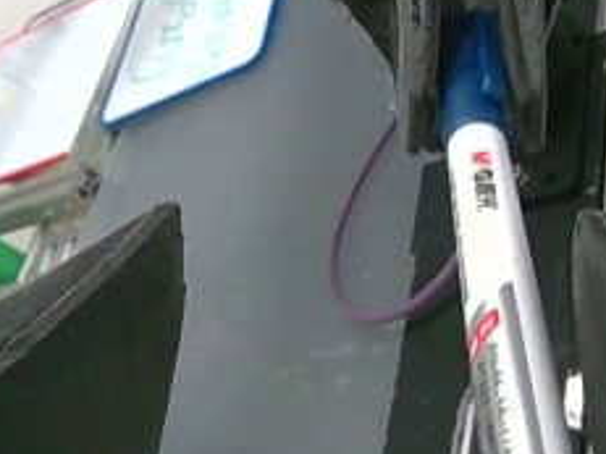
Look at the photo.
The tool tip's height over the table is 32.7 cm.
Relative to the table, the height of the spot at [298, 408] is 0.0 cm.
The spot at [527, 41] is 30.7 cm above the table.
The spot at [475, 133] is 31.4 cm above the table.
